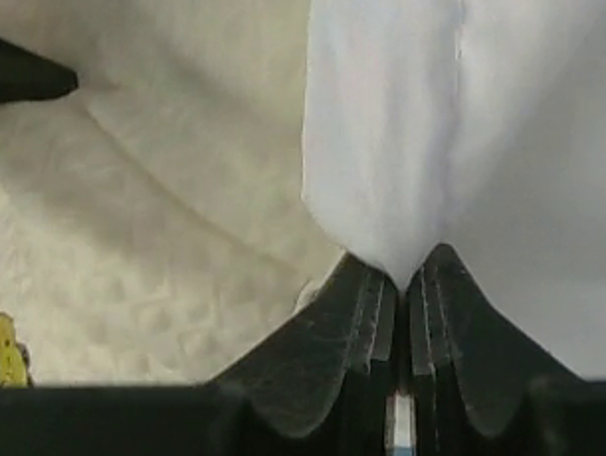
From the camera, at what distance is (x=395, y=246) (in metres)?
0.138

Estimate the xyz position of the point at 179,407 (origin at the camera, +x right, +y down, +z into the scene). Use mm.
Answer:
(-5, 8, 35)

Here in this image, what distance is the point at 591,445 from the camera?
0.032 metres

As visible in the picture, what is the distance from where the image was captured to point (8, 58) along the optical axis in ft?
0.914

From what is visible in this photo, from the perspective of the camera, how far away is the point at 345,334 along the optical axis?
96mm

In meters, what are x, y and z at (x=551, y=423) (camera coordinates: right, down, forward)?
(0.011, 0.009, 0.034)

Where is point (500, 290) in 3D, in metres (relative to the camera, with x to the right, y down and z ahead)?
(0.060, 0.019, 0.235)

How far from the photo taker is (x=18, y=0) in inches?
11.73

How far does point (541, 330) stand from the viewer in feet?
0.781

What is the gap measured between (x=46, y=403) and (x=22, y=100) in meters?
0.270

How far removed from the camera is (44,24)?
298 millimetres

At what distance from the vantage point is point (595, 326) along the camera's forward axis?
0.757 feet

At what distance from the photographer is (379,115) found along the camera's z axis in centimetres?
17.0
